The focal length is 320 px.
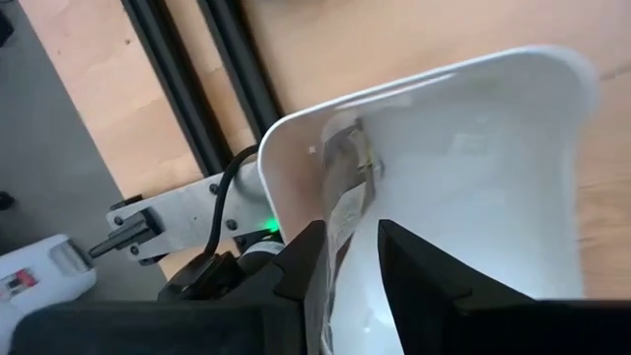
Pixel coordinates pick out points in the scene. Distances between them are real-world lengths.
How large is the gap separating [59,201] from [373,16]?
6.095ft

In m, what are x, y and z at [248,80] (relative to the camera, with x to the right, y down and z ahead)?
(-0.046, -0.067, 0.212)

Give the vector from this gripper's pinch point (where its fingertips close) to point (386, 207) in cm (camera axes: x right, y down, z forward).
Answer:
(3.8, 0.0, 11.4)

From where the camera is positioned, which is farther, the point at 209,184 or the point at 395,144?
the point at 209,184

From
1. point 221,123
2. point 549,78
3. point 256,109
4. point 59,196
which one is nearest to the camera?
point 549,78

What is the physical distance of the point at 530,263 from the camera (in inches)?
8.27

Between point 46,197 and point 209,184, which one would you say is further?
point 46,197

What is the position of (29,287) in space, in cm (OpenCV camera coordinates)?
(-117.8, 43.5, 128.8)

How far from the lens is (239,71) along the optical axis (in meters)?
0.211

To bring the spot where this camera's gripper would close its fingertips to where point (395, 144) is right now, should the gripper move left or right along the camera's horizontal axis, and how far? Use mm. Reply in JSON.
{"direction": "right", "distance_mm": 40}

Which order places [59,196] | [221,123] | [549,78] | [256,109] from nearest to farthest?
[549,78] → [256,109] → [221,123] → [59,196]

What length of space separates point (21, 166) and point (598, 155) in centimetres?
208.6

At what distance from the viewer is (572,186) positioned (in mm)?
189

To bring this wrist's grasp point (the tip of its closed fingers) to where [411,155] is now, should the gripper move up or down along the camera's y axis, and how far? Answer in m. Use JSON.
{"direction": "up", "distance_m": 0.036}

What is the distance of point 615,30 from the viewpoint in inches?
6.35

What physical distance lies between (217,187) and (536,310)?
22.0cm

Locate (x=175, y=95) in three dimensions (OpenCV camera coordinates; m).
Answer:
(-0.103, -0.062, 0.228)

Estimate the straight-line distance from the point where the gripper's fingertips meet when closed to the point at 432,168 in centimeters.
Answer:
11.9

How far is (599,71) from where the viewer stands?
0.168 meters

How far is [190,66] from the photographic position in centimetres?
23.3

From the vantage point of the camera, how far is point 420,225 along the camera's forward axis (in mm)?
221

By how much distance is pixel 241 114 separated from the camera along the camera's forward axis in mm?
236

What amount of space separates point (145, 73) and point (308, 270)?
0.244m

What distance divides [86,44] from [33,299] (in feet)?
4.997

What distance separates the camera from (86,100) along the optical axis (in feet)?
0.899

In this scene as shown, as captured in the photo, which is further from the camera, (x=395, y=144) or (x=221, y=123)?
(x=221, y=123)

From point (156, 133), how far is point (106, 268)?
1.500 m
